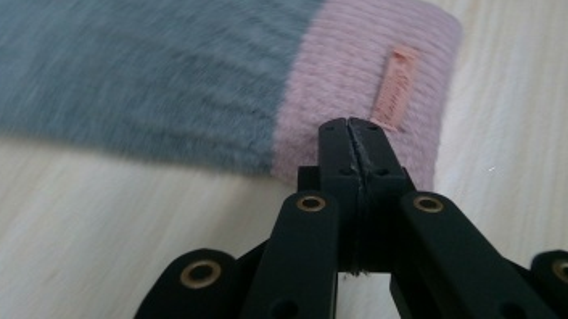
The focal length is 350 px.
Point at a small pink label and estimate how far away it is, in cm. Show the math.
Position in the image: (401, 73)
Opposite edges: (381, 83), (410, 92)
Size in pixels = sqrt((410 - 381)^2 + (92 - 83)^2) = 30 px
Physical size ≈ 1.2 cm
Distance from the camera = focal length * physical size / size in pixels = 350 * 1.2 / 30 = 14.0 cm
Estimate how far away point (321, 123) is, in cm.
12.7
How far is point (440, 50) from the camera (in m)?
0.147
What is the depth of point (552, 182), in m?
0.139
